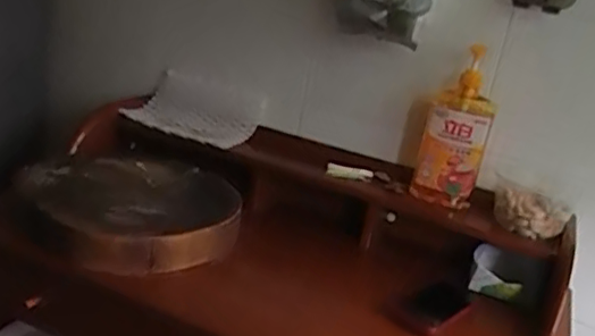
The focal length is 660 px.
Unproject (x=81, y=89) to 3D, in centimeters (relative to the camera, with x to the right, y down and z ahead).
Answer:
(-46.1, -16.8, 140.2)

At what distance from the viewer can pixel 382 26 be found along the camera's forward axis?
1087 millimetres

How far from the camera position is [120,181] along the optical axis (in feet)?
3.485

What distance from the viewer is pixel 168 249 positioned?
93.2 centimetres

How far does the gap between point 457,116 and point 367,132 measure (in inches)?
7.50

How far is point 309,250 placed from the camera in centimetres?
115.4

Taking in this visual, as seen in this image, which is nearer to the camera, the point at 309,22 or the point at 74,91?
the point at 309,22

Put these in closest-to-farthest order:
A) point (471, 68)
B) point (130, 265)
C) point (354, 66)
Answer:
point (130, 265), point (471, 68), point (354, 66)

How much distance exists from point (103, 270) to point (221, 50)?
0.632 meters

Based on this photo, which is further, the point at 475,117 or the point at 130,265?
the point at 475,117

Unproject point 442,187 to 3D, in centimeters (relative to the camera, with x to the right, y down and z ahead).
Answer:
(24.0, 3.3, 109.7)

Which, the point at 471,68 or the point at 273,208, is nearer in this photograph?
the point at 471,68

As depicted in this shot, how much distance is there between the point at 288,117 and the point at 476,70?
1.286ft

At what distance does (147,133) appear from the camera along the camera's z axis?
1.208 meters

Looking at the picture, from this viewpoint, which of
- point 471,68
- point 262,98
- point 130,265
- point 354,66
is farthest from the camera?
point 262,98

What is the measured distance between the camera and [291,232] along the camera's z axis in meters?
1.168

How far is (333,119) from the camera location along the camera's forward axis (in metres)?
1.242

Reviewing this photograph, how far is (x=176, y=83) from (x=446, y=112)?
0.601 metres

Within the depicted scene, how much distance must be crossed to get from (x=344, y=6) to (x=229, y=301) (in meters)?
0.538

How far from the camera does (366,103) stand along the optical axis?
3.866 ft

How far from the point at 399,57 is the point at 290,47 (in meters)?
0.258

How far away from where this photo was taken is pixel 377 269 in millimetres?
1151

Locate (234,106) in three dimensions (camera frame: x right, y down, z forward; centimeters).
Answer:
(-12.6, -12.4, 132.0)
